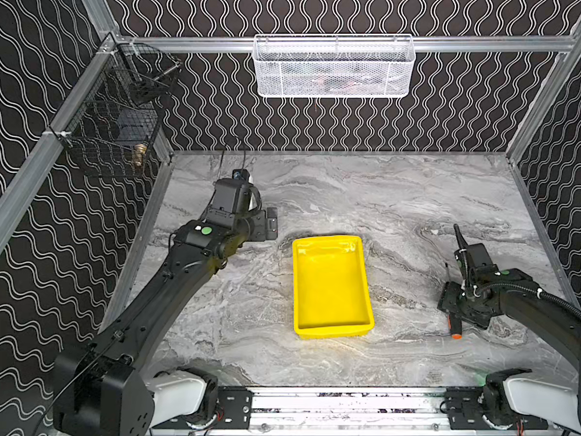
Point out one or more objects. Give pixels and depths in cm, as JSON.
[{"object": "aluminium corner frame post", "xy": [547, 99], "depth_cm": 106.7}, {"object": "aluminium linear base rail", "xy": [273, 411], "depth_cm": 76.8}]
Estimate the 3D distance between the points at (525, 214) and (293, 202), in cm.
68.7
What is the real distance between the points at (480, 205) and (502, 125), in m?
0.290
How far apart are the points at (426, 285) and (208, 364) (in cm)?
55.8
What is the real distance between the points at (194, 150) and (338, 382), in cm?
87.2
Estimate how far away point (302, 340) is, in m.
0.851
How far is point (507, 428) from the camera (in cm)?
73.2
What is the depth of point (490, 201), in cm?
110.9
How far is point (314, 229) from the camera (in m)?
1.046
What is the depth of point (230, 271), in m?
0.961
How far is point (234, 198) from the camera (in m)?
0.615
